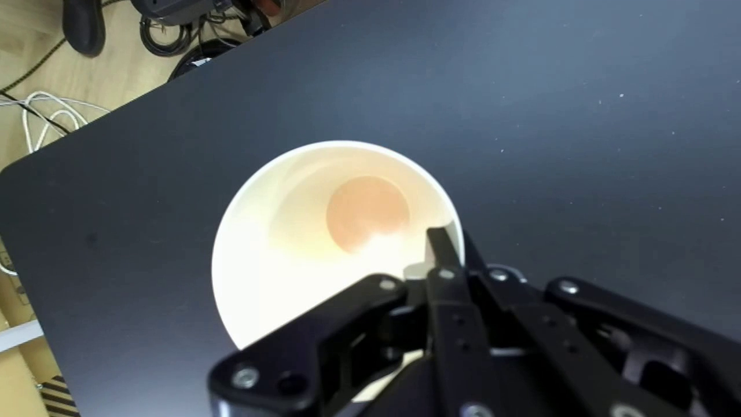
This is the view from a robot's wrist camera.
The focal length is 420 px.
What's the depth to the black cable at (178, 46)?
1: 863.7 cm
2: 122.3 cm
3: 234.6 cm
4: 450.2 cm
2

